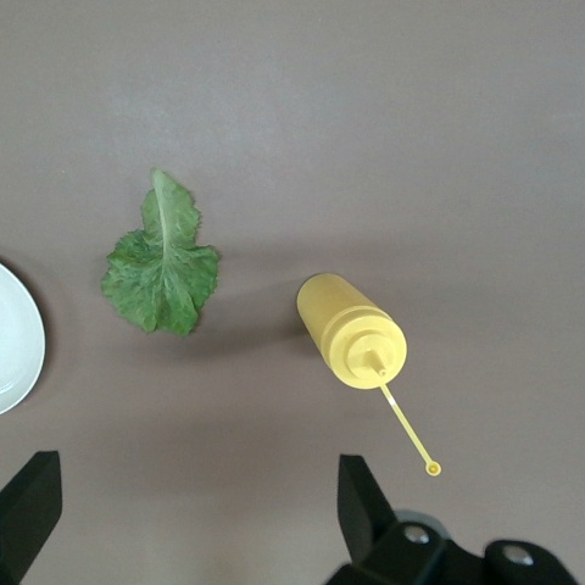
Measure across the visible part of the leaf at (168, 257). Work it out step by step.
Physical size ~ 14.2 cm
Edges: (134, 323), (194, 209)
Apparent size = sqrt((194 - 134)**2 + (323 - 209)**2) = 129 px
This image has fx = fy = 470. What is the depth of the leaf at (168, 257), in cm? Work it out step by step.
Depth = focal length * physical size / apparent size = 470 * 14.2 / 129 = 51.7 cm
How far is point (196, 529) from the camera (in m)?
0.588
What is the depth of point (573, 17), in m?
0.462
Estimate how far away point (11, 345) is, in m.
0.523
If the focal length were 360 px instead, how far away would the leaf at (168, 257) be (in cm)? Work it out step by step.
Depth = focal length * physical size / apparent size = 360 * 14.2 / 129 = 39.6 cm
